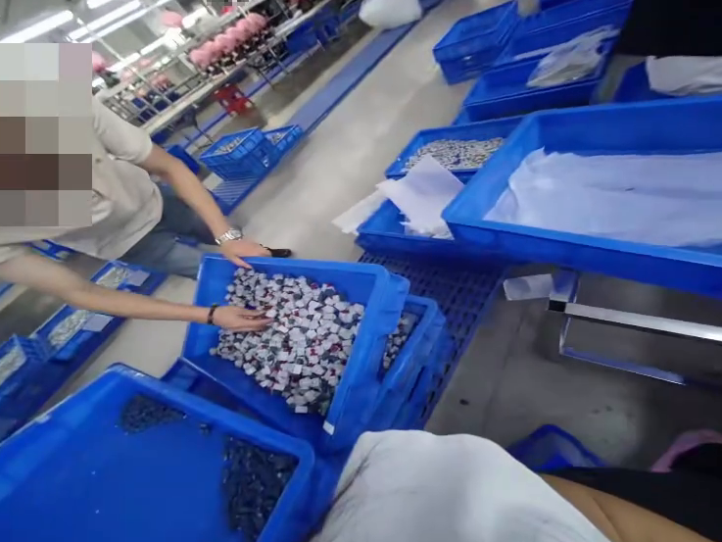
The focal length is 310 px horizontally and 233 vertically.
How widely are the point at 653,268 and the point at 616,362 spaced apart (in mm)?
530

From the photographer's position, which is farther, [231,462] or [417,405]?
[417,405]

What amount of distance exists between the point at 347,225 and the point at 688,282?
1.43 metres

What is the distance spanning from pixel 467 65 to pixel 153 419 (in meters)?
2.96

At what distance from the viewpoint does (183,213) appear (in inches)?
41.80

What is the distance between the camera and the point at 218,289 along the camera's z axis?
3.061 ft

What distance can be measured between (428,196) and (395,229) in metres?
0.21

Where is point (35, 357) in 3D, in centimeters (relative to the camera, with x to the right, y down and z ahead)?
(-231.9, 81.5, 209.9)

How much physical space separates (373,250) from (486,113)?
128.0 centimetres

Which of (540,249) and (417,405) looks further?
(417,405)

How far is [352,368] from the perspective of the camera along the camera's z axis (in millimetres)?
535

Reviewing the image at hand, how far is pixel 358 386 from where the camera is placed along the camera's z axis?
0.55m

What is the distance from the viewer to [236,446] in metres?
0.58

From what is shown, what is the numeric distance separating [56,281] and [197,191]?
0.38 meters

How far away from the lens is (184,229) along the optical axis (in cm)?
107.0

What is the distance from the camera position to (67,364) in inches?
85.35

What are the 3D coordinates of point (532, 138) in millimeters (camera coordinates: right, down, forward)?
(380, -394, 699)

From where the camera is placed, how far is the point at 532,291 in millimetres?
1161

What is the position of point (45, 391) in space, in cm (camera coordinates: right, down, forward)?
(-222.5, 112.4, 209.7)

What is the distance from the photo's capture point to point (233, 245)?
76.8cm
